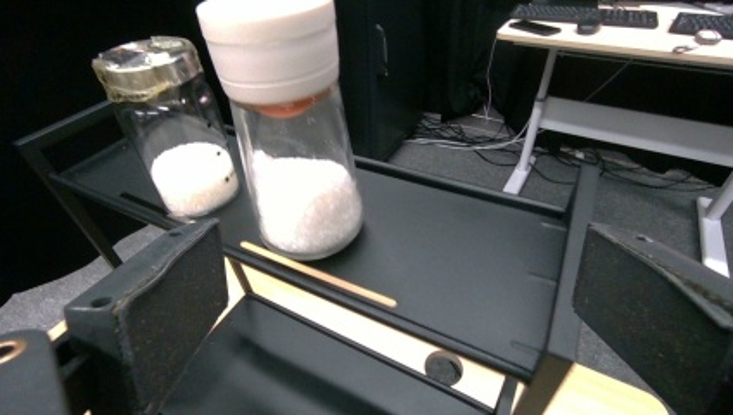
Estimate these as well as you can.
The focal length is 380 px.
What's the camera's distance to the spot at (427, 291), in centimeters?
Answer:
about 18 centimeters
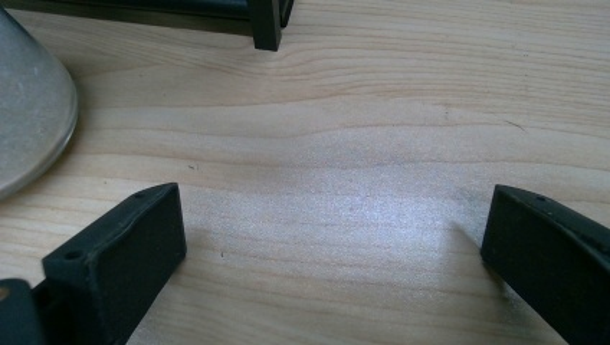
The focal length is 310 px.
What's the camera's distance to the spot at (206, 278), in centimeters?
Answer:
about 13 centimeters
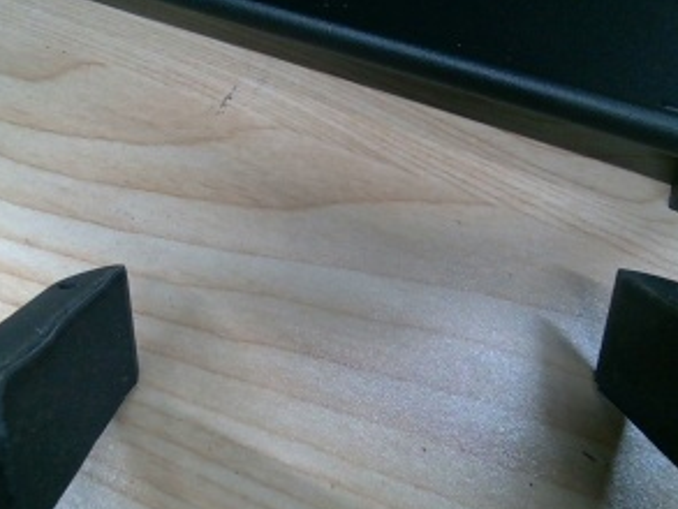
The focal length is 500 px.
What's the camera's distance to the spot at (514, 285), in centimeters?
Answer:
about 13 centimeters
